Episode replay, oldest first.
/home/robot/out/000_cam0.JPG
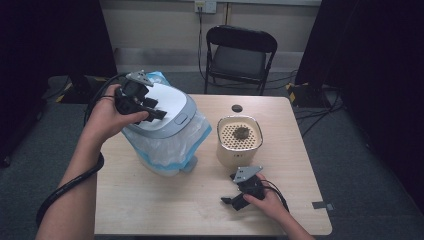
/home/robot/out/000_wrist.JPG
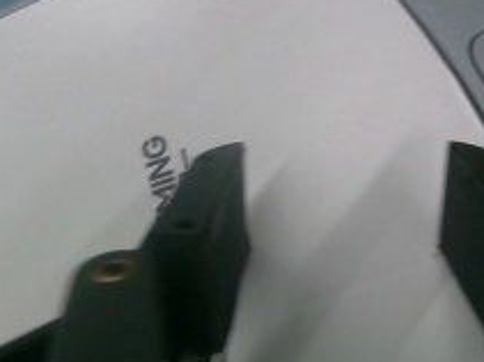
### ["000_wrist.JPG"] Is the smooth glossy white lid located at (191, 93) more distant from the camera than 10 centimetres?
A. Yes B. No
A

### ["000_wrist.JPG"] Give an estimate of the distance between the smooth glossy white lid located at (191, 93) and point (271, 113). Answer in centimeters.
2.3 centimetres

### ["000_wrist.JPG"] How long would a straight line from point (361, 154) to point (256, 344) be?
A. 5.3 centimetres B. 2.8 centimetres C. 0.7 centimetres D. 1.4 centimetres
A

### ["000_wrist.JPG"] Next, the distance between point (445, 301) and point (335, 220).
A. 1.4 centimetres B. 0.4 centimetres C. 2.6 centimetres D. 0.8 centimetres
C

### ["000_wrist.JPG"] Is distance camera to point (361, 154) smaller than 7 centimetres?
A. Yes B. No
B

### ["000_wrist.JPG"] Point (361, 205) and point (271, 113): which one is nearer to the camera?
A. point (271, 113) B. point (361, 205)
B

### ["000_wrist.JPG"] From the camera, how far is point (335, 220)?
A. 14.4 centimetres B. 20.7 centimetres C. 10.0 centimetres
C

